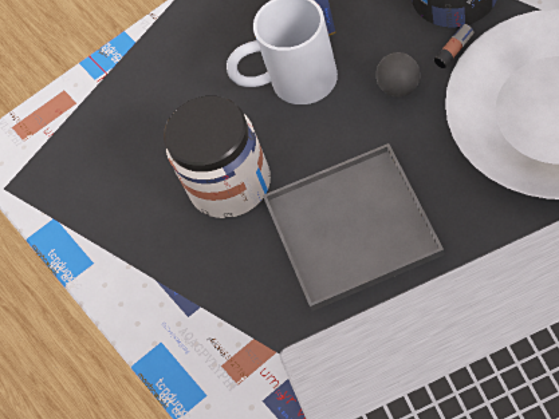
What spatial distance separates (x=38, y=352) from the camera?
1.964m

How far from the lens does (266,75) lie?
3.312 ft

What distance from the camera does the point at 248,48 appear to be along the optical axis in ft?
3.172

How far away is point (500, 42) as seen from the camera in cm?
98.7

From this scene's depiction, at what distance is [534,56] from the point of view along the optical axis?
98.3 centimetres

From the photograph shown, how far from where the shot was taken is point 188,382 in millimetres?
891

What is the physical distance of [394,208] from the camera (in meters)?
0.932

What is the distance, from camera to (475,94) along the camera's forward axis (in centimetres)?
96.7
